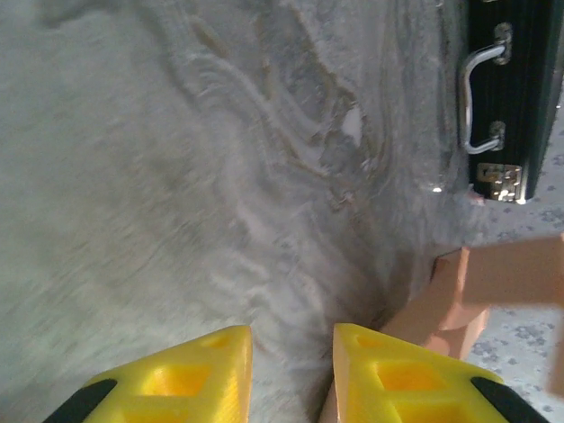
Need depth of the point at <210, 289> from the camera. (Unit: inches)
about 4.7 inches
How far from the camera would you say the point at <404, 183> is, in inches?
about 9.8 inches
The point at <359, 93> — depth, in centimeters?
about 17.5 centimeters
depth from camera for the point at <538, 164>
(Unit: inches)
about 14.7 inches
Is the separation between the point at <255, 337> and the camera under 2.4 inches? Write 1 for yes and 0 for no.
0
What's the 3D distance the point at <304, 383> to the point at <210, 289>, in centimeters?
about 9.9 centimeters
